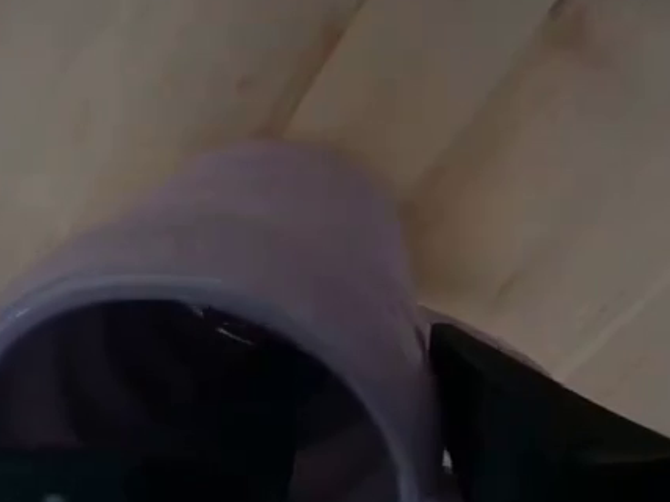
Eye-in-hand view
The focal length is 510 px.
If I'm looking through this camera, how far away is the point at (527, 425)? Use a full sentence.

Along the camera's viewing axis, the point at (527, 425) is 0.066 m out.

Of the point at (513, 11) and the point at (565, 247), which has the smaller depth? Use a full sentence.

Weighing the point at (513, 11) against the point at (565, 247) for camera distance, the nearer is the point at (513, 11).

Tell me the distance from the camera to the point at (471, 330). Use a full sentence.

Measured from the camera, the point at (471, 330) is 0.184 m away.

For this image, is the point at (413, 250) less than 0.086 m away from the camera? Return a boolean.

False

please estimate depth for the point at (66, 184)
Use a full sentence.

In camera coordinates, the point at (66, 184) has a depth of 0.171 m.

